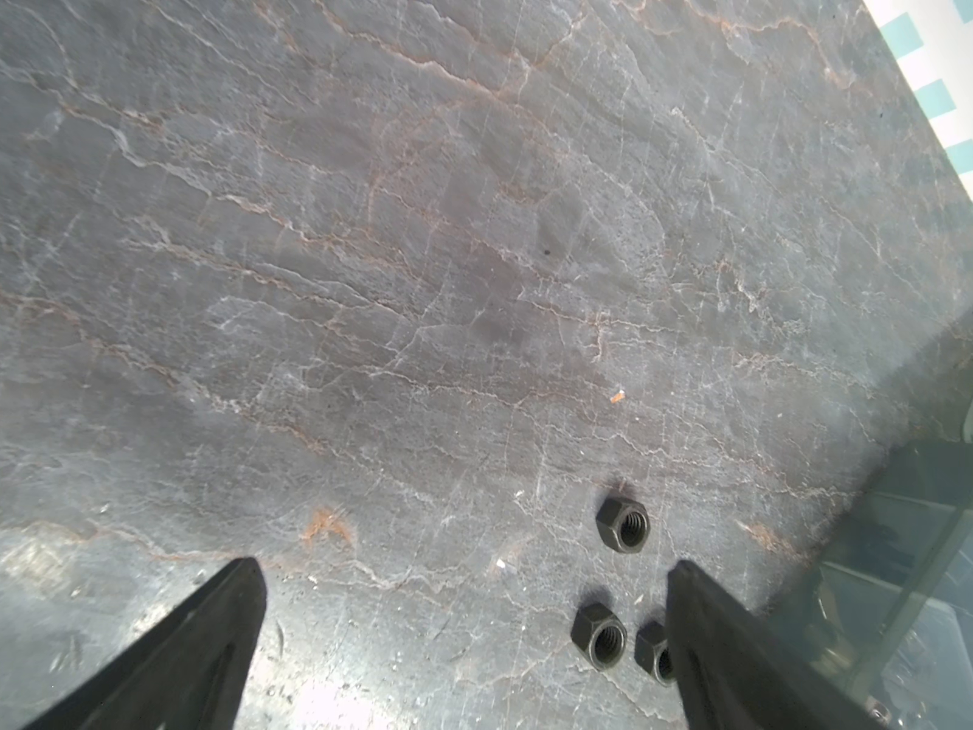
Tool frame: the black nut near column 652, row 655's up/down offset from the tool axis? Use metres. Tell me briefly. Just 0.11 meters down.
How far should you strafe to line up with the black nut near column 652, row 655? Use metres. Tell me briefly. Maybe 0.09 meters to the right.
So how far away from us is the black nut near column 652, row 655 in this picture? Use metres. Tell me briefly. The depth is 0.19 meters.
